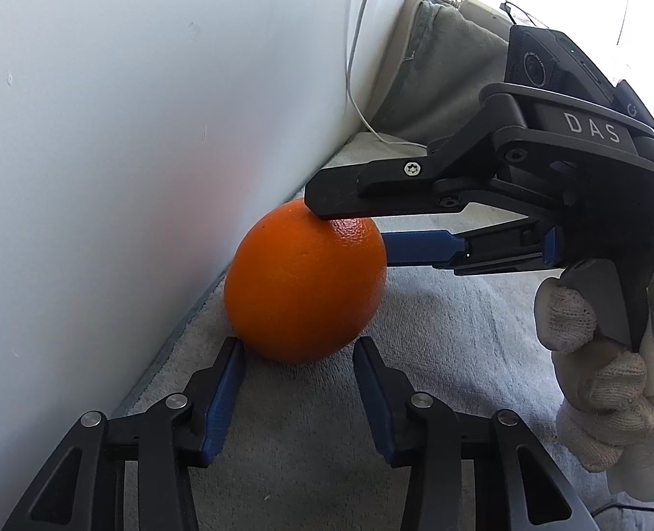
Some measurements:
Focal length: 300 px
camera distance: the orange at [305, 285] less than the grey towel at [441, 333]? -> Yes
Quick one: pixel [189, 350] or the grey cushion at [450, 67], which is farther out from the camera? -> The grey cushion at [450, 67]
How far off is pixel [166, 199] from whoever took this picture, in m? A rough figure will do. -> Approx. 0.08 m
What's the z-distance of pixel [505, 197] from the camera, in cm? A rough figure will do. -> Approx. 8 cm
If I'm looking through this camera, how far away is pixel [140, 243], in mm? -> Approx. 79 mm
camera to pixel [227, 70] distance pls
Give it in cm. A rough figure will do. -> Approx. 8 cm
